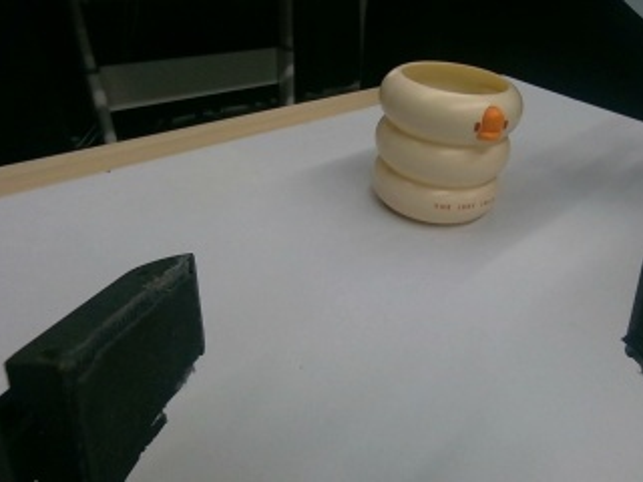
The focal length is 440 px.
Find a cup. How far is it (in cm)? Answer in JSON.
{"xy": [449, 143], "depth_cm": 29.3}
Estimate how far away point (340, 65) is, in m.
2.322
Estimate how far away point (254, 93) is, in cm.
182.5
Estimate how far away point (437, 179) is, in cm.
30.6
